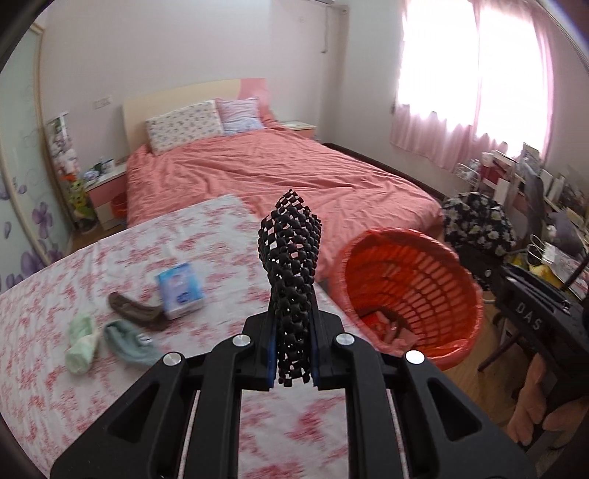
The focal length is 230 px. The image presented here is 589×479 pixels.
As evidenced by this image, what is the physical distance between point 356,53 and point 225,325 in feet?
10.665

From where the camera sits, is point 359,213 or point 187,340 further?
point 359,213

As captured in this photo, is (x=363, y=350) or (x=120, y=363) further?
(x=120, y=363)

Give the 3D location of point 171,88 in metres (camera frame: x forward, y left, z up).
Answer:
(1.560, 1.151, 1.438)

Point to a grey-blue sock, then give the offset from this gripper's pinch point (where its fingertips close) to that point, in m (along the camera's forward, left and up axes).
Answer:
(129, 343), offset (0.071, 0.198, -0.090)

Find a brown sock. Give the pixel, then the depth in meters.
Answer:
(136, 311), 0.238 meters

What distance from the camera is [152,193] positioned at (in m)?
1.047

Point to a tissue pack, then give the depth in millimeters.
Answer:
(180, 289), 262 millimeters

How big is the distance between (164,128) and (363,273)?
194.6cm

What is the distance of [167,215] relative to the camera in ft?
1.404

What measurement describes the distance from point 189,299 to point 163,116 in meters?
1.979

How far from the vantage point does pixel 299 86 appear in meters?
2.373

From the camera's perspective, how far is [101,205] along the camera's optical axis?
1.397 m

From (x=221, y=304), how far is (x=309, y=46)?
3.084m

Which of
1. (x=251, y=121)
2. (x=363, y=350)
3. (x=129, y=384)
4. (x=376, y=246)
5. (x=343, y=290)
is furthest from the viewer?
(x=251, y=121)

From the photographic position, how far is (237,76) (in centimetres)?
188.3

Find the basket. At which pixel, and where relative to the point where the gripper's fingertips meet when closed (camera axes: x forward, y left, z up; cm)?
[423, 280], offset (30.2, -28.6, -5.3)

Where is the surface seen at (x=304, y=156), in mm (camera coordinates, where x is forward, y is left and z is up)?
(1452, -80, 560)

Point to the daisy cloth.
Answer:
(479, 225)

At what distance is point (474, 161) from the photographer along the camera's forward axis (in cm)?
141.7

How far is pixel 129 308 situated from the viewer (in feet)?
0.786

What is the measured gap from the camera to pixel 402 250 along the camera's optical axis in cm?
43.3

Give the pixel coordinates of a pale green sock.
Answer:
(81, 341)
